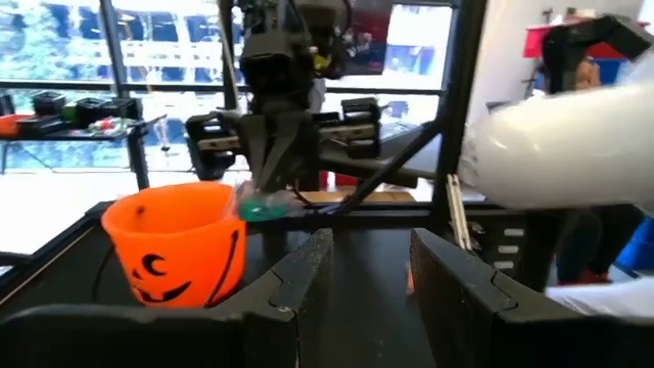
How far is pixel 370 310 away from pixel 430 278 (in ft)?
1.344

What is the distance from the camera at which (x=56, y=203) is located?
2552 millimetres

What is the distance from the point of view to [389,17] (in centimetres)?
122.1

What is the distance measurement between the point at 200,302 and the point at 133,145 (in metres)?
1.966

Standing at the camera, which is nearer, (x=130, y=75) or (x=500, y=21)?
(x=500, y=21)

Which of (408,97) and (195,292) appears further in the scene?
(408,97)

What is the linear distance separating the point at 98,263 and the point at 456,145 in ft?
2.218

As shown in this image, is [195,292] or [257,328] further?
[195,292]

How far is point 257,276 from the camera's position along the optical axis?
522mm

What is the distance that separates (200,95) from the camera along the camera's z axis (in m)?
3.256

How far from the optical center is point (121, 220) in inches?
17.22

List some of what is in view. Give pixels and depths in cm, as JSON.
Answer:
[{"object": "orange cup", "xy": [183, 242], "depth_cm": 37.6}]

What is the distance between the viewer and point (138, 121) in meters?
1.998

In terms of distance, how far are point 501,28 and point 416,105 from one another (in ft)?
3.255

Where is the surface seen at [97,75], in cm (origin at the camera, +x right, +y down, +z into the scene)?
(-216.0, -104.2, 304.0)

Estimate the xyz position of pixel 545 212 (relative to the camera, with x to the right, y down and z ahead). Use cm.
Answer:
(12.6, 1.5, 19.2)

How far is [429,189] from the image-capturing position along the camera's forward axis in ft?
2.713

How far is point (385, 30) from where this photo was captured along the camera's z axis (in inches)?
48.32
